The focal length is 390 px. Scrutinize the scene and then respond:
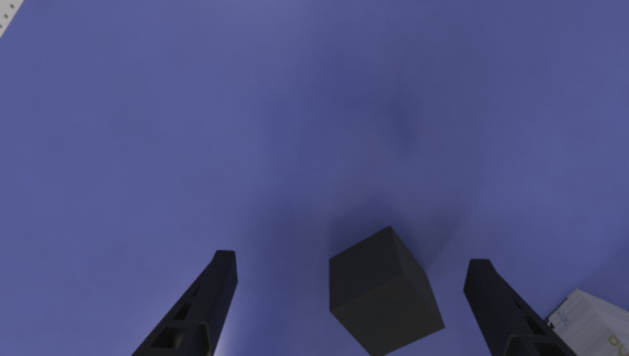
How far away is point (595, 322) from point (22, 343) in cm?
37.6

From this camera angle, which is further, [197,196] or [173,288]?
[173,288]

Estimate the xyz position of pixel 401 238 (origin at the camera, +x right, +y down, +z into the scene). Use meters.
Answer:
(0.052, 0.036, 0.230)

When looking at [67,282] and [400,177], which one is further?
[67,282]

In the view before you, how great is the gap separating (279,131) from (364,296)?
0.310ft

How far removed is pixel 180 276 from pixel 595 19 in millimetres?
261

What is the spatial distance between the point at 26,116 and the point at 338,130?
0.163 meters

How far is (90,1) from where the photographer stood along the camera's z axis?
17.8cm

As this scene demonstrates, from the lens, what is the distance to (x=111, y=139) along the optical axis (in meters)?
0.207

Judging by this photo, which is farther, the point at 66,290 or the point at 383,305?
the point at 66,290

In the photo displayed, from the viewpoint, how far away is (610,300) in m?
0.247

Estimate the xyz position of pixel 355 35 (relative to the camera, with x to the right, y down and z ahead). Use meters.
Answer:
(0.019, -0.067, 0.181)

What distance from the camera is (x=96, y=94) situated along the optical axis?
0.646ft

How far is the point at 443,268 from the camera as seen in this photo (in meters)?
0.240

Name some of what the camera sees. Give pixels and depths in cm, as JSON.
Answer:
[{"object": "cube", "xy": [382, 294], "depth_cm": 19.3}]

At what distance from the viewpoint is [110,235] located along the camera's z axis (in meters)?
0.235

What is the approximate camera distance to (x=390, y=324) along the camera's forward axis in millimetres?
202

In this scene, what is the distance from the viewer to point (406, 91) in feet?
0.630
